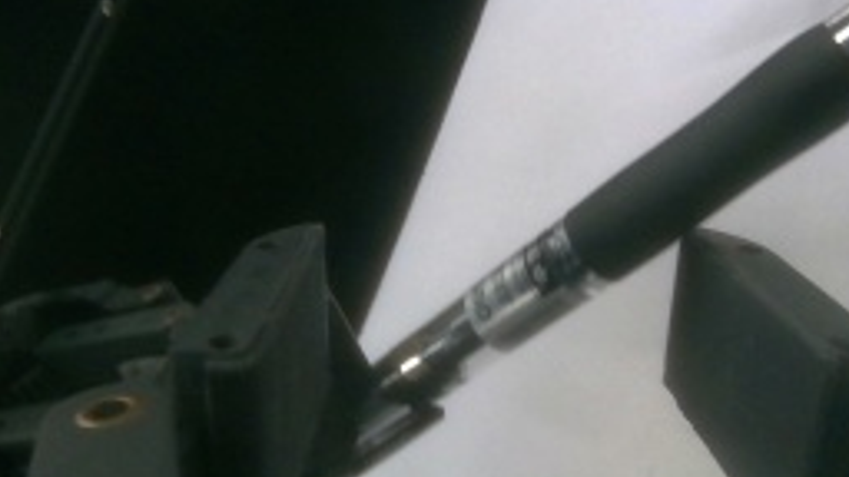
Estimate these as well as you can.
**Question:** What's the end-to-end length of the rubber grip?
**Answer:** approximately 3.8cm

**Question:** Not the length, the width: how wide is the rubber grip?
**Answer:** approximately 1.0cm

